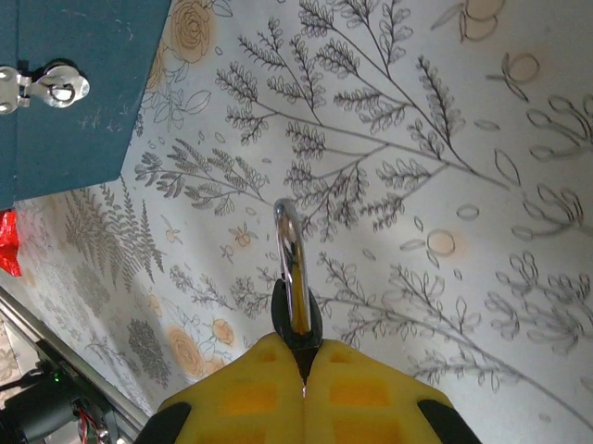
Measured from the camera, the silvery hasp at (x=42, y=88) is 15.1 cm away.
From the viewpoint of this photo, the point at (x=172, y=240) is 22.0 cm away.
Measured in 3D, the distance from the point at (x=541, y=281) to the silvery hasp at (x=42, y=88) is 20.0 cm.
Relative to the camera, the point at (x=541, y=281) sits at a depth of 10.5 cm.
